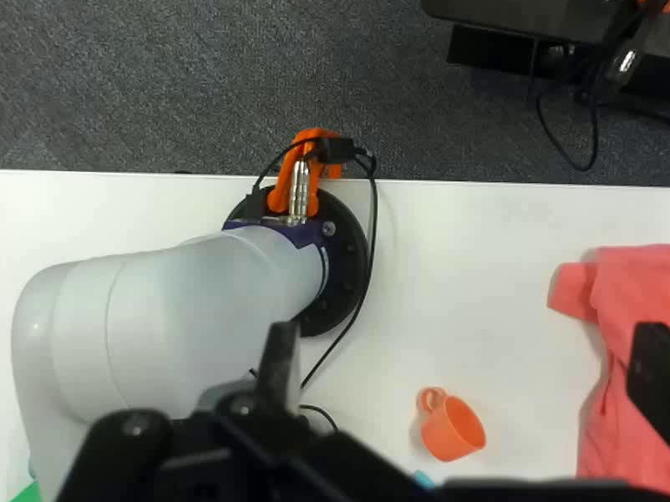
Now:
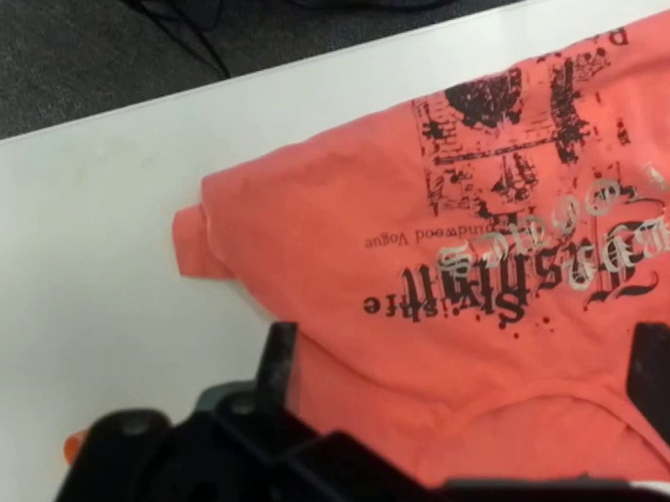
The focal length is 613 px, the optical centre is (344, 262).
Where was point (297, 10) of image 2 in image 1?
[583, 101]
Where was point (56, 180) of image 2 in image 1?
[489, 218]
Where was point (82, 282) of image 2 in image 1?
[477, 289]
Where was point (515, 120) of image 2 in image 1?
out of view
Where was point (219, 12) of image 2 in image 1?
[515, 86]
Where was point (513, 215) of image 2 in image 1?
out of view
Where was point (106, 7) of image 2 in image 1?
[425, 60]
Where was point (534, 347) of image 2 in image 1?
out of view
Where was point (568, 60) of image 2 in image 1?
out of view
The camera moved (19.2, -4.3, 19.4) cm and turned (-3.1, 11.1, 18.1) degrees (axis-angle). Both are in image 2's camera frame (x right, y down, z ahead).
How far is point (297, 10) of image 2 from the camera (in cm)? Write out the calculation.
Same point in image 1: (583, 101)
Lens distortion: small
Without the rotation = (583, 101) rotated by (3.1, -11.1, -18.1) degrees = (395, 27)
Shift in x = 395 - 297 = 98 px
Pixels from centre = 395 - 344 = 51 px
Depth = (focal length · move right - pixels from centre · move ahead) / shift = (613 · 19.2 - 51 · 19.4) / 98 = (11769.6 - 989.4) / 98 = 10780.2 / 98 = 110.0 cm
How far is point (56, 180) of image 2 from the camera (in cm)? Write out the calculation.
Same point in image 1: (489, 218)
Lens distortion: small
Without the rotation = (489, 218) rotated by (3.1, -11.1, -18.1) degrees = (345, 163)
Shift in x = 345 - 56 = 289 px
Pixels from centre = 345 - 344 = 1 px
Depth = (focal length · move right - pixels from centre · move ahead) / shift = (613 · 19.2 - 1 · 19.4) / 289 = (11769.6 - 19.4) / 289 = 11750.2 / 289 = 40.7 cm
